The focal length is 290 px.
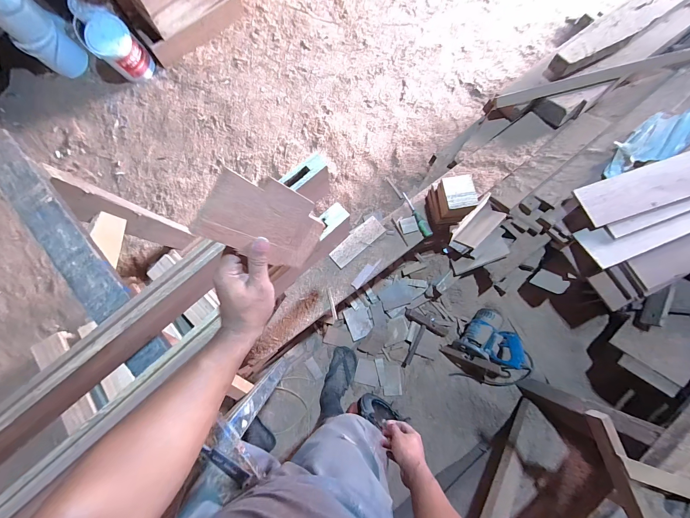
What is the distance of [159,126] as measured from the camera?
55.36 inches

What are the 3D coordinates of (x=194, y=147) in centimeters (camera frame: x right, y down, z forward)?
(-72.9, -53.8, 140.9)

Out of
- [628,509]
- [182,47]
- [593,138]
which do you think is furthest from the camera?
[182,47]

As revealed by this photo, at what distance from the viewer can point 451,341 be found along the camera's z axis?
4.143 ft

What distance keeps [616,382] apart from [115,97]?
2.405 meters

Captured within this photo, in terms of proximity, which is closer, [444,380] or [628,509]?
[628,509]

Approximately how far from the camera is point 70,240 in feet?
1.967

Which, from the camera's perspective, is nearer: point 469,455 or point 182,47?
point 469,455

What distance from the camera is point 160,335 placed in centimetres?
57.7

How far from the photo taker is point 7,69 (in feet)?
4.267

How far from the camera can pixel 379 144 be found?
142.5cm

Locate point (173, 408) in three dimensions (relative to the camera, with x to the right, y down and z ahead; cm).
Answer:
(-19.5, 17.0, 33.1)

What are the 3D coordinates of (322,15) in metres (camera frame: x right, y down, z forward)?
(-0.114, -1.227, 1.472)

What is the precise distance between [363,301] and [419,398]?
46.8cm

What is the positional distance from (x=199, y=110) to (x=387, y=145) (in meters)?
0.928

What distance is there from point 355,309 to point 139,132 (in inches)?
52.33

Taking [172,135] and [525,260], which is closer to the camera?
[525,260]

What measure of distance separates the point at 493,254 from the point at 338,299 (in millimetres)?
614

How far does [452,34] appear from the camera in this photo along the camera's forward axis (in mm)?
1494

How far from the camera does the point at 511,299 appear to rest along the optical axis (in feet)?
3.951

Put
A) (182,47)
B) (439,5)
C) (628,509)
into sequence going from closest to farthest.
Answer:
(628,509) → (182,47) → (439,5)

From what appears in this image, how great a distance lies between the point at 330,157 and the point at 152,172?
33.81 inches

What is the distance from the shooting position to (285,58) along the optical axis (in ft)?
4.741
